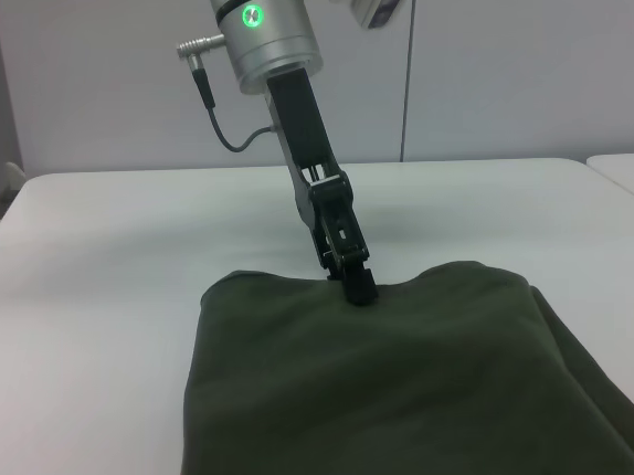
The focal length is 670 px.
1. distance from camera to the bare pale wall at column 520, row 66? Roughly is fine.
75 cm
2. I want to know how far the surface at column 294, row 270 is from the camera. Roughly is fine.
52 cm
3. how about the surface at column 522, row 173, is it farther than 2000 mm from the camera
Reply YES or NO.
NO
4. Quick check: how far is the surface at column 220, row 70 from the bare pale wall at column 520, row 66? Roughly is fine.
33 cm
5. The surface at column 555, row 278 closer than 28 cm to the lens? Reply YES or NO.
NO
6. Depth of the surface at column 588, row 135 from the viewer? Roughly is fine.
80 cm
